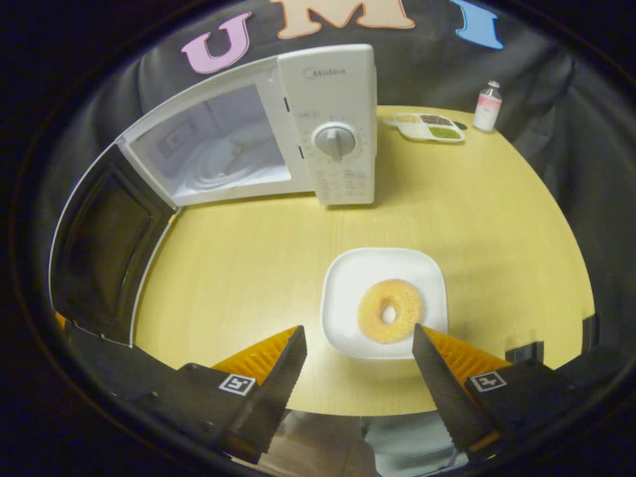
Given the round dial at column 334, row 141 and the surface at column 454, row 344, return the one farther from the camera.
round dial at column 334, row 141

How far from the camera would you say the divided dish at column 428, row 128 is (m)? Just the number.
0.374

Report the point-to-point distance between the divided dish at column 428, row 128 and the plate at column 348, row 298. I need it in m. Just the number.
0.447

how far away is the small bottle at column 486, row 106 from the camera in this shot
I need it in m. Just the number.
0.286

Tell me the distance between the round dial at column 334, row 141 and the small bottle at column 486, row 106. I need it in m. Just the number.
0.465

Checking: how far is the plate at column 348, row 298 from my camera right now (m)? Just the number.
0.237

